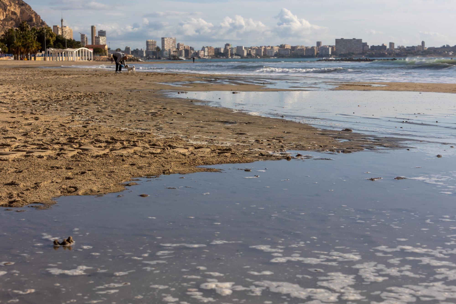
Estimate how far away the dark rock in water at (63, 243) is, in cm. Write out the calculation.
Edge pixels: (53, 244), (73, 240)
Actual size ≈ 14.1 cm
Size in the image = √((73 - 53)² + (244 - 240)²) = 20 px
Focal length ≈ 450 px
Distance from the camera = focal length × actual size / size in the image = 450 × 14.1 / 20 = 317.2 cm
